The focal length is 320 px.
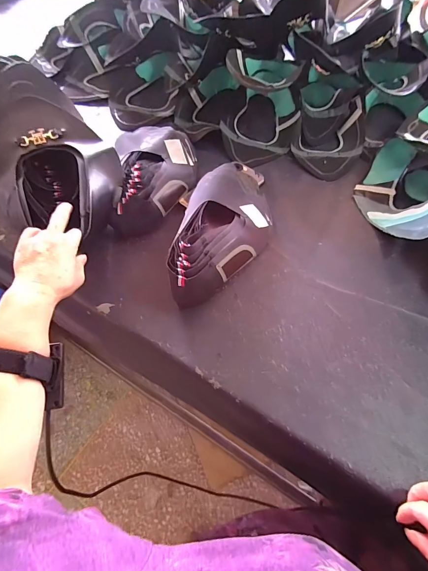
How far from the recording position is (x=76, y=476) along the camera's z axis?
94.6cm

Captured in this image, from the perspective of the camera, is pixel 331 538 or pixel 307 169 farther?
pixel 307 169

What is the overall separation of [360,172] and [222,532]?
643 mm

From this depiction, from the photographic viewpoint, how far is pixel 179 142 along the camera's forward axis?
0.578 metres

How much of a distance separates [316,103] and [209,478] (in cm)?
105.3

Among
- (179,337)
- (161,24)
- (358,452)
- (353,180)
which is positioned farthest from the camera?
(161,24)

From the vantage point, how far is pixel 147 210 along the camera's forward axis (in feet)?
1.514

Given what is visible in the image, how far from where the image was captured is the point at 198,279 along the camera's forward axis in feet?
1.272

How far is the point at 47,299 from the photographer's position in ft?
1.058

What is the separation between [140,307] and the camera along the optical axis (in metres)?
0.430

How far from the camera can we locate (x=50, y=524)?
0.651ft

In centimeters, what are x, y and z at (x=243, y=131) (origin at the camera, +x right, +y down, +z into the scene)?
(6.2, -33.1, 67.5)

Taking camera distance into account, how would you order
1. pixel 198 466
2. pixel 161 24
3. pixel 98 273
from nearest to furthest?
pixel 98 273
pixel 161 24
pixel 198 466

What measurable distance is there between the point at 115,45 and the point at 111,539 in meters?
0.917

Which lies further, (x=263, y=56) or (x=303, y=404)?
(x=263, y=56)

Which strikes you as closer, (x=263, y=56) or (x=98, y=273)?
(x=98, y=273)

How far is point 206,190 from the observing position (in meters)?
0.499

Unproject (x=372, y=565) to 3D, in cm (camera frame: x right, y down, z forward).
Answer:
(20.3, 35.9, 40.6)

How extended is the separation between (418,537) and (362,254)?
13.82 inches

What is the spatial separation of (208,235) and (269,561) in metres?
0.336

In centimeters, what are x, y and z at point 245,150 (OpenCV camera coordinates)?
(6.4, -27.5, 64.2)

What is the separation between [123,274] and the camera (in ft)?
1.517

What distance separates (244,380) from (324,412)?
0.320 ft
